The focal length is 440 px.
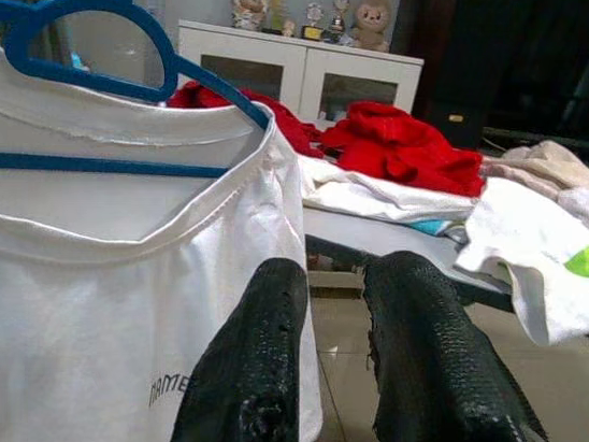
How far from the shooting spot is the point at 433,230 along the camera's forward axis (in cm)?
45.3

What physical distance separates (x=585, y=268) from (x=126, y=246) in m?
0.375

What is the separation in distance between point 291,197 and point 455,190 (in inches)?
10.94

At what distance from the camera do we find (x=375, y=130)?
0.664 meters

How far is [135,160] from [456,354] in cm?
23.3

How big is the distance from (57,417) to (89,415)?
17mm

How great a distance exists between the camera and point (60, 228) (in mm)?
234

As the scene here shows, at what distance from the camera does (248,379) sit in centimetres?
6.1

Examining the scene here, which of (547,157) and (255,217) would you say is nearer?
(255,217)

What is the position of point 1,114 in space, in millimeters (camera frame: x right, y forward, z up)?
(-134, 200, 49)

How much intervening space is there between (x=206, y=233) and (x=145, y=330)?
0.070 m

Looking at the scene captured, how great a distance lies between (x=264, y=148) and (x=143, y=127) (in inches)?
3.33

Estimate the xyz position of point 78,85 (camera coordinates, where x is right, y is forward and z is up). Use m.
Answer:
(-0.102, 0.207, 0.064)

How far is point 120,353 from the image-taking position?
259 millimetres

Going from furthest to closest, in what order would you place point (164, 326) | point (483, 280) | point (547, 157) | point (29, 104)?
point (547, 157) > point (483, 280) > point (164, 326) > point (29, 104)

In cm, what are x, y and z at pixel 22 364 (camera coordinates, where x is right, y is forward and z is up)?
(-14.5, 23.0, -7.6)

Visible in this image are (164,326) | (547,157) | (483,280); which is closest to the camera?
(164,326)

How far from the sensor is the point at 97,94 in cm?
21.7

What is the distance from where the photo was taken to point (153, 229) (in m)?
0.269

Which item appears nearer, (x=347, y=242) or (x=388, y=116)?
(x=347, y=242)

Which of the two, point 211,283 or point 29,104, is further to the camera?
point 211,283

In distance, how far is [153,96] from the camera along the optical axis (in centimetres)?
25.1

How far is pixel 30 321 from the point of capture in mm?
228
